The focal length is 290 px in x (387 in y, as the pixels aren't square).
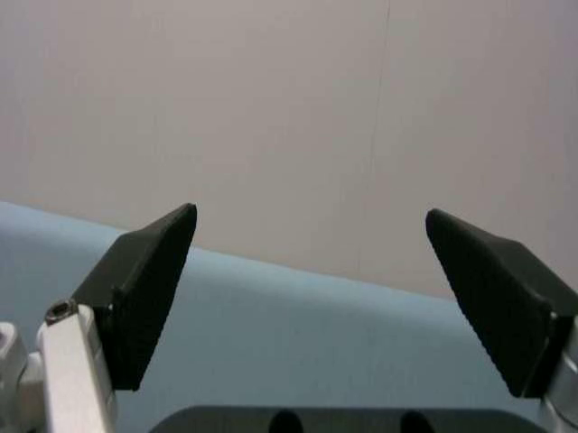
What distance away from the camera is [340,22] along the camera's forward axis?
0.739 meters

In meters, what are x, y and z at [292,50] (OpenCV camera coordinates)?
(0.015, -0.323, 0.752)

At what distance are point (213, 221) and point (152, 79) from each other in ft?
1.070

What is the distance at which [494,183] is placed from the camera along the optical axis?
74.6 cm

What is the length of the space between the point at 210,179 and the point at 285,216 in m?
0.214

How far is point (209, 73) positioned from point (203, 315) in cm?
60.0

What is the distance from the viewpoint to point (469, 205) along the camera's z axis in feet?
2.476

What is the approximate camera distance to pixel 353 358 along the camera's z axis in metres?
0.284

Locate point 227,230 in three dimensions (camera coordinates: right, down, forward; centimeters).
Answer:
(-15.9, 2.5, 78.8)

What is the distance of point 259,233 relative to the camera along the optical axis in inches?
30.94

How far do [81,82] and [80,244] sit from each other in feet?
2.066

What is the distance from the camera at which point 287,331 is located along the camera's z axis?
0.292 meters

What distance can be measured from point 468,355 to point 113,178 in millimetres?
845

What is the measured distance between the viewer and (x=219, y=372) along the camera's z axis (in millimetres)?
294

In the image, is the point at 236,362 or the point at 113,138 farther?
the point at 113,138

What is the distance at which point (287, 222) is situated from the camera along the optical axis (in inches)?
30.82

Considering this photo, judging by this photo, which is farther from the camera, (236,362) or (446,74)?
(446,74)

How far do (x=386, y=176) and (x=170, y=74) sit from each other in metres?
0.603

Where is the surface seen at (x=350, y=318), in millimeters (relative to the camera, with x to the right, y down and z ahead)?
(64, 75, 289)

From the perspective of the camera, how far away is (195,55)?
766 mm
